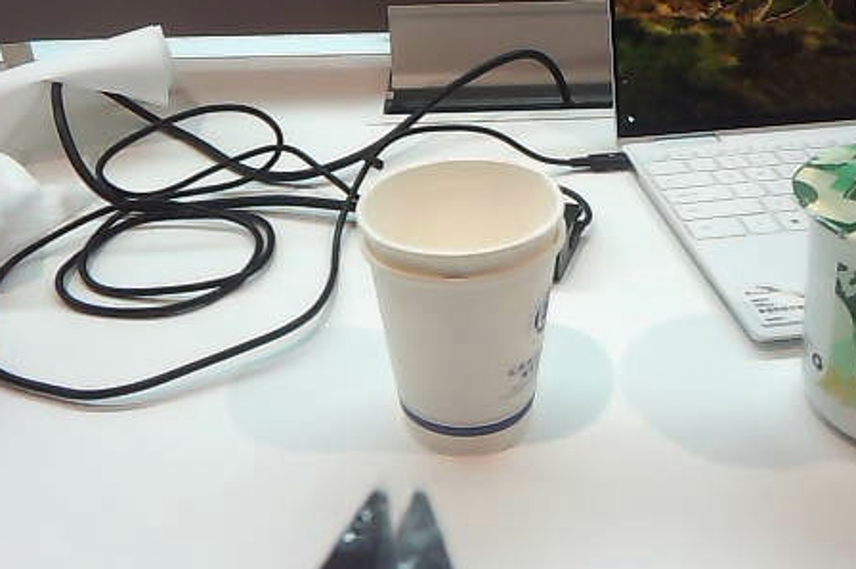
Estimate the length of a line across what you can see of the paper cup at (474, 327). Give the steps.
Real size ≈ 10.6 cm
Opposite edges: (467, 162), (479, 446)
Size in the image = √((479 - 467)² + (446 - 162)²) = 284 px
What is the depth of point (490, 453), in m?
0.326
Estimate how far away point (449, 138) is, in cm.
58.5
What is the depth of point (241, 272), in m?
0.430
